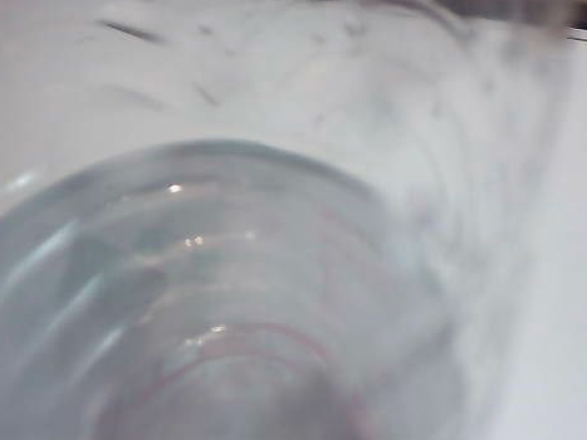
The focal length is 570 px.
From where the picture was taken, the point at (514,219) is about 25.8 cm away.
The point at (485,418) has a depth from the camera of 18.5 cm.
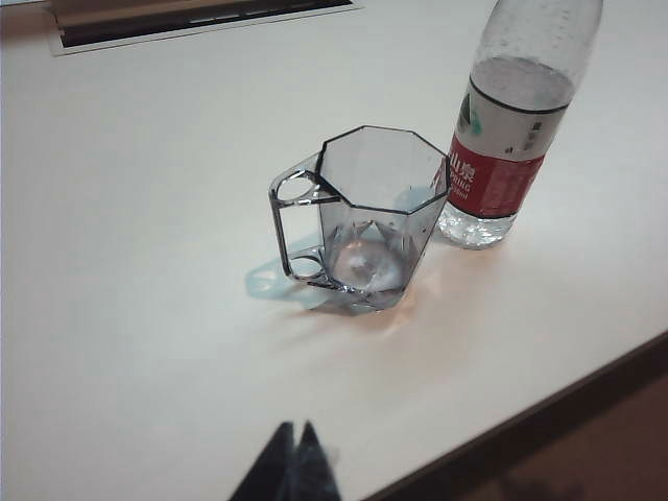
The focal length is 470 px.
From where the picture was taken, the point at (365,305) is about 33.7 cm away.
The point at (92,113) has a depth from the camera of 46.9 cm.
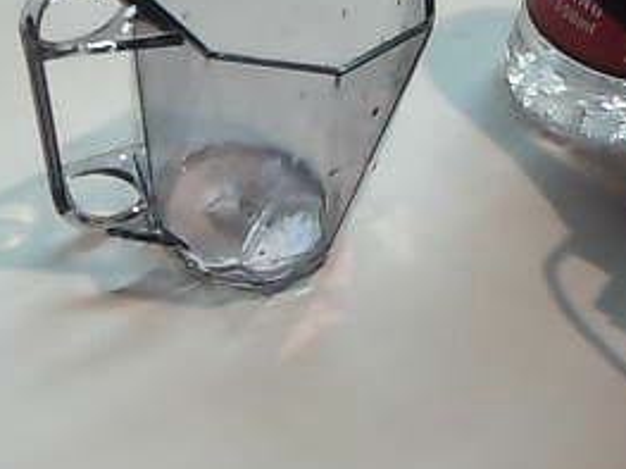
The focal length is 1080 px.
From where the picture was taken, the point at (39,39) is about 26.2 cm away.
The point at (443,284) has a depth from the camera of 35.0 cm.
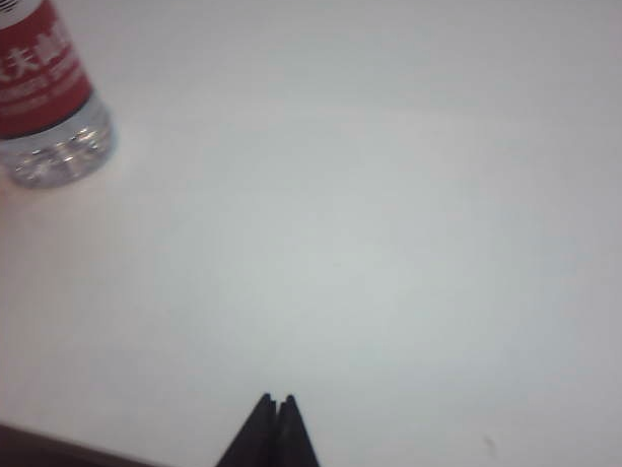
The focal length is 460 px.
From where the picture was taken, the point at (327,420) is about 16.7 cm away.
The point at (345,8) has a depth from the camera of 37.6 cm.
